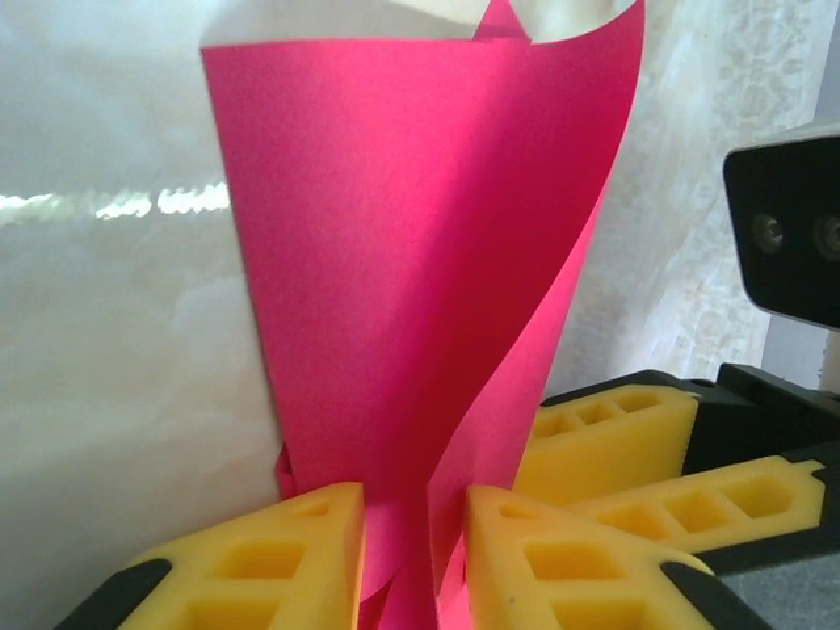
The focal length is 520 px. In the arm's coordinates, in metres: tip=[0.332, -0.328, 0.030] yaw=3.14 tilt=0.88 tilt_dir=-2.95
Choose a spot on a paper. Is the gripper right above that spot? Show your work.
Paper: pixel (418, 183)
Going straight down, the gripper lands at: (367, 480)
Offset right in the image ≈ 0.009 m
Offset up in the image ≈ 0.057 m
Image right, in the arm's axes = (cos(yaw), sin(yaw)) = (cos(3.14), sin(3.14)) = (-1.000, 0.002)
Image up, in the arm's axes = (-sin(yaw), cos(yaw)) = (-0.002, -1.000)
Move = offset right × image right + offset up × image up = 0.009 × (-1.000, 0.002) + 0.057 × (-0.002, -1.000) = (-0.009, -0.057) m
Target = tip + move = (0.332, -0.328) + (-0.009, -0.057) = (0.323, -0.385) m
Distance to move = √((-0.009)² + (-0.057)²) = 0.058 m
Lined up (within 0.02 m)? 0.058 ≥ 0.02, so no
